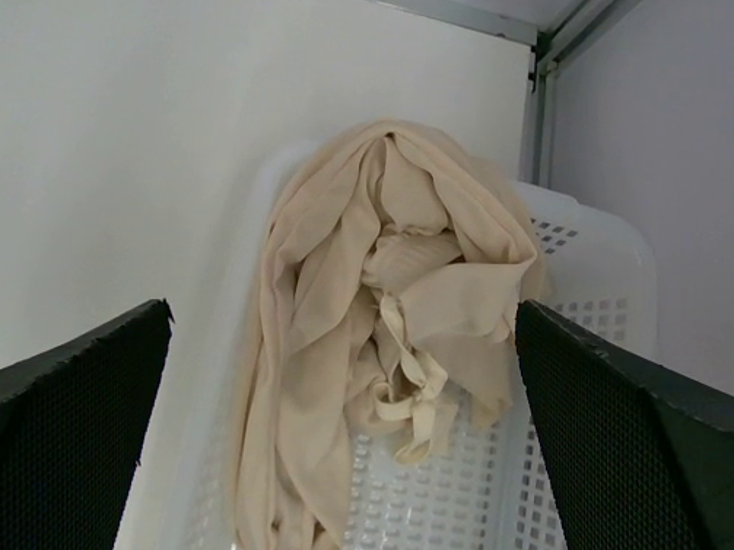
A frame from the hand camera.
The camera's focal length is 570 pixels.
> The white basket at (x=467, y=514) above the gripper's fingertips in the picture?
no
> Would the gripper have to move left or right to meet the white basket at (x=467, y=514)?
right
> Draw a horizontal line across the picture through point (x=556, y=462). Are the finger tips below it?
no
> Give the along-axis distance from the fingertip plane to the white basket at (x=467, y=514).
27 millimeters
